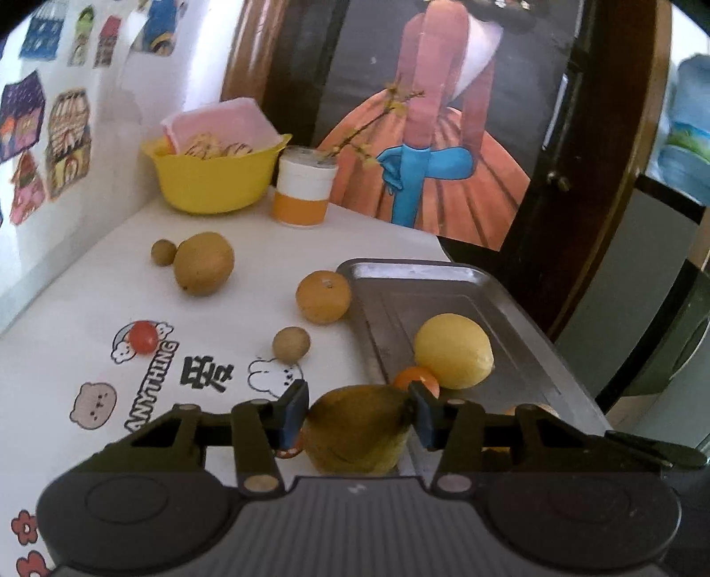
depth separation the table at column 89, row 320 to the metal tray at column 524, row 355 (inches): 3.7
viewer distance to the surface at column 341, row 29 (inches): 21.6
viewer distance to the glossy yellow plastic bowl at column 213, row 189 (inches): 14.7
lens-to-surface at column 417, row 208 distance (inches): 32.6
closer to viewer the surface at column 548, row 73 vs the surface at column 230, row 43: surface at column 230, row 43
